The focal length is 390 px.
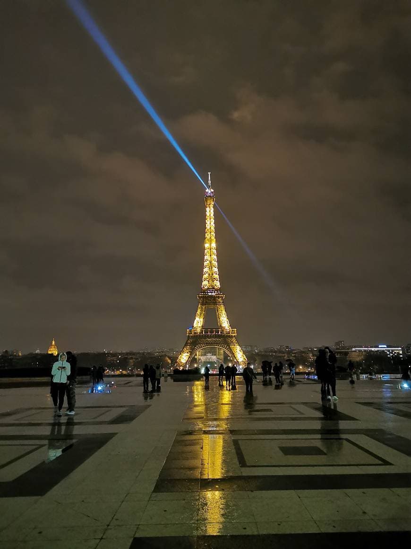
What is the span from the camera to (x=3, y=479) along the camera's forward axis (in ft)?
19.0

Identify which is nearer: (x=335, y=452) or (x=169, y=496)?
(x=169, y=496)

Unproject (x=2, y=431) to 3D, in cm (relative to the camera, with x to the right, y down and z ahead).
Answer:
(-511, 394, 979)

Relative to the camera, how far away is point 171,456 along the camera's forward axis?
23.2 ft

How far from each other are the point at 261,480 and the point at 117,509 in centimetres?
213

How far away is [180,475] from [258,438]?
10.5ft

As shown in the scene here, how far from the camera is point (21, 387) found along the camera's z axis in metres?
26.8

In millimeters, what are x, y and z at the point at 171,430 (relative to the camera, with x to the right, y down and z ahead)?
(-839, 3880, 9664)

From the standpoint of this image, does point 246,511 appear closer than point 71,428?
Yes

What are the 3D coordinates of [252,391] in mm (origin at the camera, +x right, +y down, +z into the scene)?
(2516, 6258, 20812)

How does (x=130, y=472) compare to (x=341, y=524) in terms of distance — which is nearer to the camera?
(x=341, y=524)

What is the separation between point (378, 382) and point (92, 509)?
28.0 m

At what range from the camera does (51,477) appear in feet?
19.3

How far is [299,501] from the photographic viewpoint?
4.78 m

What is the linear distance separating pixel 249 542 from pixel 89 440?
5.82 m

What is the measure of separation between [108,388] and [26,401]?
8454mm

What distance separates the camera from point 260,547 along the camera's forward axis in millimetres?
3672

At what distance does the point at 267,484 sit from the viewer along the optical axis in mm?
5434

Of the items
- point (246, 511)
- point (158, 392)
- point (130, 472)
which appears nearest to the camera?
point (246, 511)

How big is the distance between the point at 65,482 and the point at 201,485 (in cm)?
200

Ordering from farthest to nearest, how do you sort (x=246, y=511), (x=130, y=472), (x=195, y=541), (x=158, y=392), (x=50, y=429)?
(x=158, y=392) → (x=50, y=429) → (x=130, y=472) → (x=246, y=511) → (x=195, y=541)

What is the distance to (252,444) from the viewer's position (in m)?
8.07

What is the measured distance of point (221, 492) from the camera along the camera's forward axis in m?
5.14
